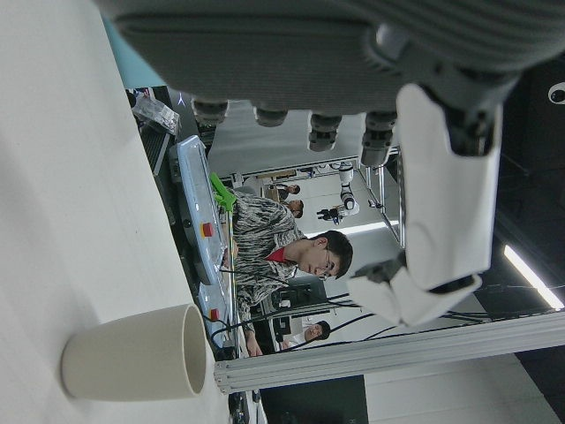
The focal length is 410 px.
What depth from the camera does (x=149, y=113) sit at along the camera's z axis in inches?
26.60

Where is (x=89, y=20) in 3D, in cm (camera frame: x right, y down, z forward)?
(-23.0, -22.4, 48.2)

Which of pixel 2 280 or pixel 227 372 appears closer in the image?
pixel 2 280

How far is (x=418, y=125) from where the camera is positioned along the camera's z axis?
86 millimetres

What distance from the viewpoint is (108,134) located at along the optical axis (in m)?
0.485

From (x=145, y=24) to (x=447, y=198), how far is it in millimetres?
75

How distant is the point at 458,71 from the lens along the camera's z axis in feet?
0.231

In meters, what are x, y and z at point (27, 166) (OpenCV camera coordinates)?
(-0.206, -0.035, 0.328)

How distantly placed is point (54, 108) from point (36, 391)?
0.800 ft

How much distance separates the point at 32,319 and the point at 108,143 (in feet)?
0.783

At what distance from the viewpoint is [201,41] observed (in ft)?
0.259

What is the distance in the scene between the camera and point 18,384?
0.281m

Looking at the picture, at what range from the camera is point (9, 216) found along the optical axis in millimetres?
297

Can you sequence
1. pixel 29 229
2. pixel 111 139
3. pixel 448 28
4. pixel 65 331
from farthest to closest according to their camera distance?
pixel 111 139 → pixel 65 331 → pixel 29 229 → pixel 448 28

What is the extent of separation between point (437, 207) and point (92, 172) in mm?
415

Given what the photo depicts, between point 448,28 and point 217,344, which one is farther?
point 217,344

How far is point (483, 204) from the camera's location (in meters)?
0.097

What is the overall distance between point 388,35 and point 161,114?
2.292 feet

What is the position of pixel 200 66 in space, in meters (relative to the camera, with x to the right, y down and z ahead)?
(-0.018, -0.030, 0.086)

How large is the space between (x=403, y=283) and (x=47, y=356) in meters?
0.301

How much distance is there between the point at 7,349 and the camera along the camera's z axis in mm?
276

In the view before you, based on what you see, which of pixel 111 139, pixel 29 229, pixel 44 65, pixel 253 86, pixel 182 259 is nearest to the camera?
pixel 253 86
